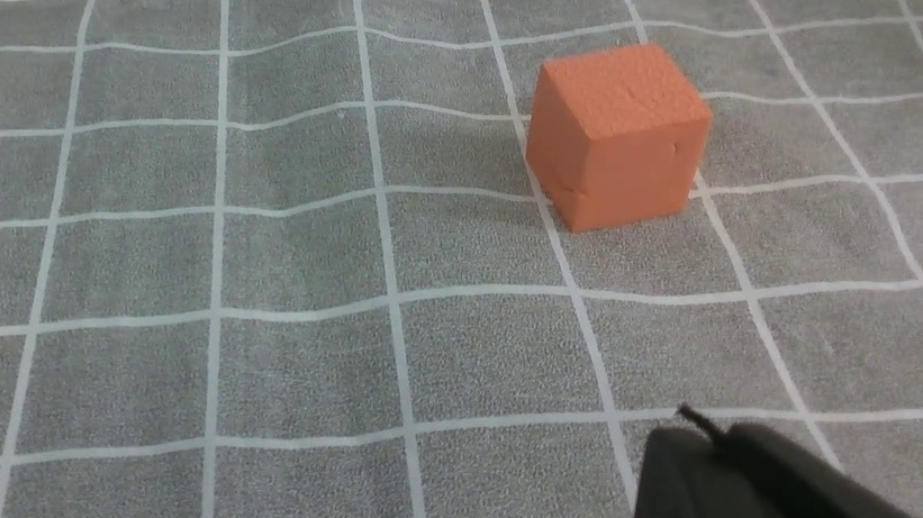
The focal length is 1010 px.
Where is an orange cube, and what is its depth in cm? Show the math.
Location: (618, 135)
Opposite edges: (525, 153), (710, 121)
Size in the image = √((710 - 525)² + (153 - 121)²) = 188 px
Physical size ≈ 5.2 cm
Depth = focal length · physical size / size in the image = 1010 · 5.2 / 188 = 27.9 cm
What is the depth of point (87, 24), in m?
0.357
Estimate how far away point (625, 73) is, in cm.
28.1
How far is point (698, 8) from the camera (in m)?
0.364
